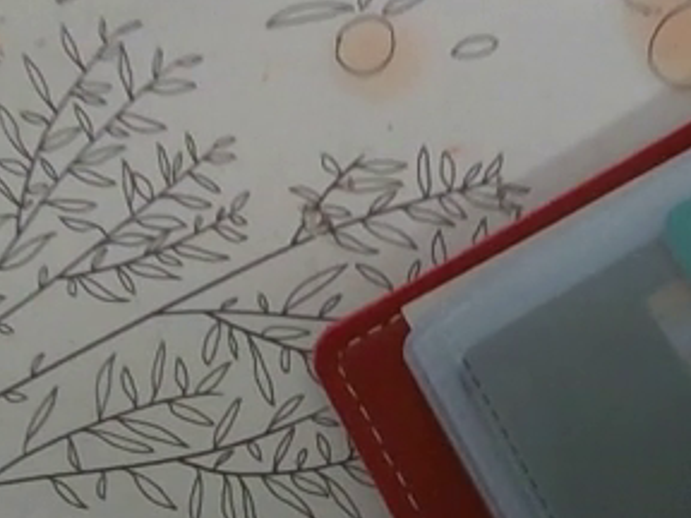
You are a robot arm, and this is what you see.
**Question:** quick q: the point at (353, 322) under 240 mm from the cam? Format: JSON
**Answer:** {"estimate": true}

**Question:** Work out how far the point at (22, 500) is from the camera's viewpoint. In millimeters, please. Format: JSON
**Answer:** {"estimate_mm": 129}

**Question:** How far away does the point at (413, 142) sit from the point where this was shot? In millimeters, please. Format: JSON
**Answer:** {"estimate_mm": 126}

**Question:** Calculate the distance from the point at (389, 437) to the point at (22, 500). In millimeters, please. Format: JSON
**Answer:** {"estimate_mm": 50}

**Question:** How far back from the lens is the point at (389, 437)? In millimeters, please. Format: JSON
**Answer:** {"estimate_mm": 124}

